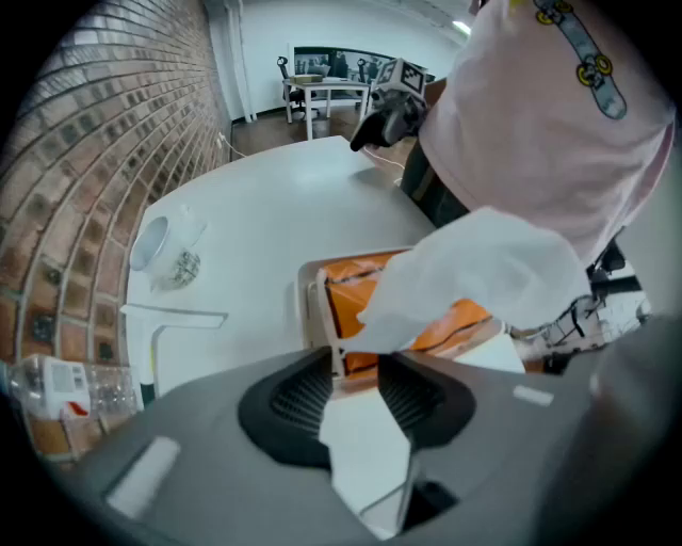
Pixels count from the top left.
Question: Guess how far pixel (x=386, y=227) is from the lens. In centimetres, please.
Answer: approx. 22.9 cm

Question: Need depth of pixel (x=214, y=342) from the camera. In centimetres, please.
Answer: approx. 13.4 cm

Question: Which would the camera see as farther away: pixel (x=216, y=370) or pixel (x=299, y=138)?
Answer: pixel (x=299, y=138)

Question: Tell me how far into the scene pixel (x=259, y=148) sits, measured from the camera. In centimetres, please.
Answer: approx. 138.5 cm

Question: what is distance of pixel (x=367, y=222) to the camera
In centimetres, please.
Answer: approx. 22.9 cm

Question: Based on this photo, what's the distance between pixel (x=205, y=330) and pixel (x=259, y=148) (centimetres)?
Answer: approx. 204.0 cm

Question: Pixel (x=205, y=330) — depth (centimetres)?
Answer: approx. 13.8 cm

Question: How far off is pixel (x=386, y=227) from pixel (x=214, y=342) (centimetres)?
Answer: approx. 26.1 cm

